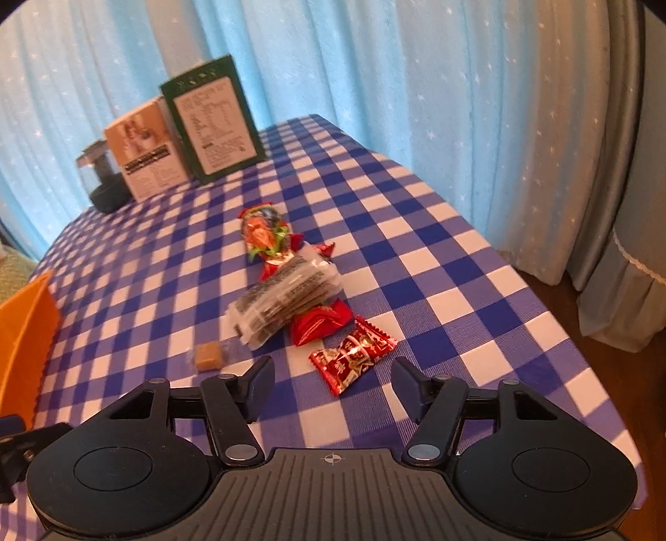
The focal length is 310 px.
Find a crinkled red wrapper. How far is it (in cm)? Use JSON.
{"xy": [341, 365], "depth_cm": 19.9}
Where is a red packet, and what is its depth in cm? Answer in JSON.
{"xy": [322, 320], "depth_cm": 22.5}
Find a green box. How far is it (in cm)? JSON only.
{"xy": [207, 102], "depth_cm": 41.2}
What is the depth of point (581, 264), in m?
0.954
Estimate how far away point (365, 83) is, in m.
0.689
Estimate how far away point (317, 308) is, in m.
0.232
